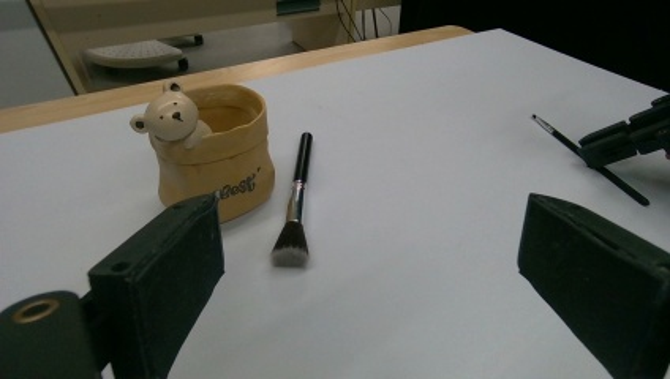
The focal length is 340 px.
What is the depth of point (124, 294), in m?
0.060
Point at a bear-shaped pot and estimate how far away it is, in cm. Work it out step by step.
Pixel: (212, 150)
Opposite edges: (156, 157), (268, 143)
Size in the image = √((268 − 156)² + (157 − 143)²) = 113 px
Actual size ≈ 7.1 cm
Depth = focal length × actual size / size in the image = 340 × 7.1 / 113 = 21.4 cm
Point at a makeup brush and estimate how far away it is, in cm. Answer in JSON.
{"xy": [294, 201], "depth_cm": 26.4}
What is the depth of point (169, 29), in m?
1.284
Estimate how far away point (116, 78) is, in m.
1.676
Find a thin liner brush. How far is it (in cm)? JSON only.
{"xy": [620, 183], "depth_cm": 31.3}
